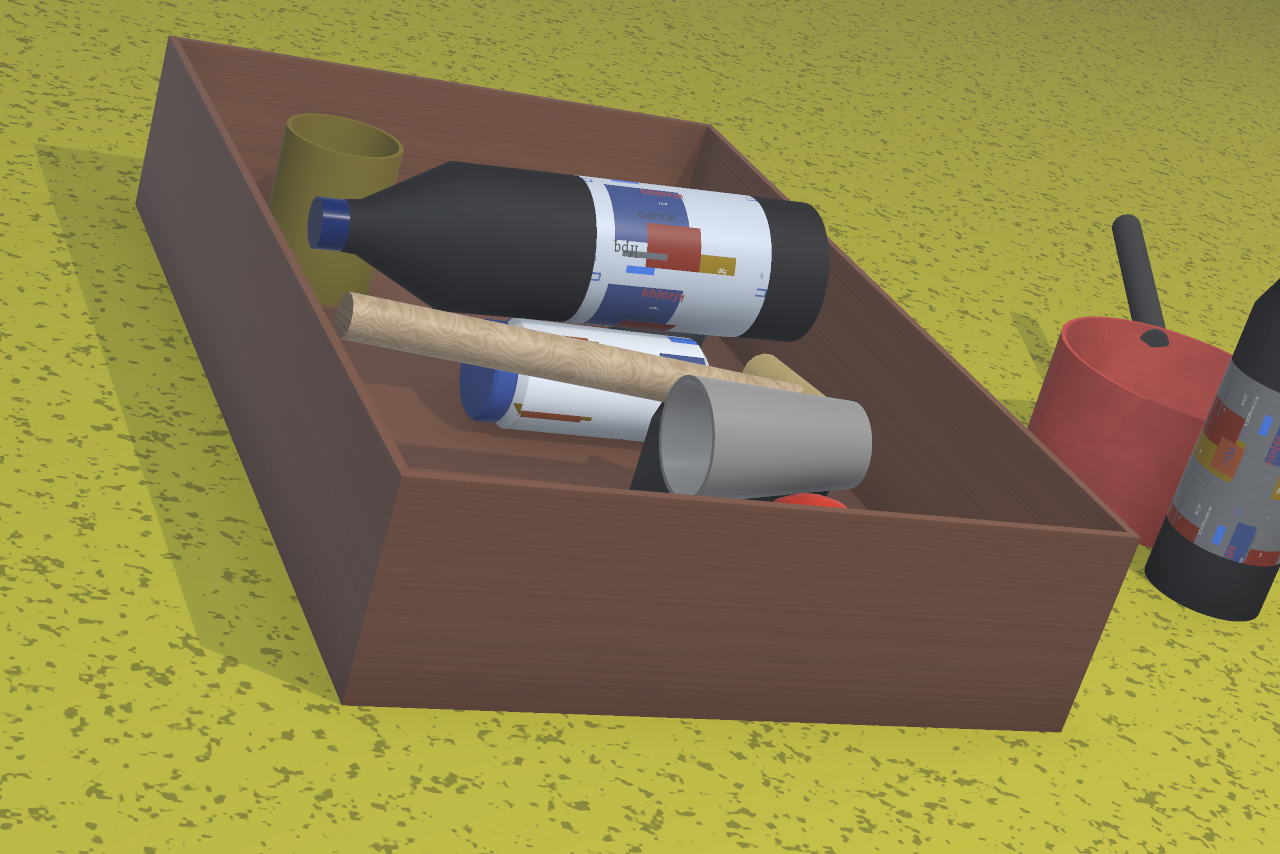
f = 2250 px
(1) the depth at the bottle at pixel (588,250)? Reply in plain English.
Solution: That's 1.30 meters.
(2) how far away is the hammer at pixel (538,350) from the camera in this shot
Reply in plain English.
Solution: Approximately 1.20 meters.
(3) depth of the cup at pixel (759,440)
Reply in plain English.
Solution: The camera is 1.16 meters from the cup at pixel (759,440).
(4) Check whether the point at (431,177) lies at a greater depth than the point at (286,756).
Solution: Yes.
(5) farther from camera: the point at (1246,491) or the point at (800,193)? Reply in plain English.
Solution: It's the point at (800,193).
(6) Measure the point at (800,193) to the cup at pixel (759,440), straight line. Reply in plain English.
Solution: About 0.85 meters.
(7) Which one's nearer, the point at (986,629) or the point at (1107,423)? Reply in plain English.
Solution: The point at (986,629) is the nearer one.
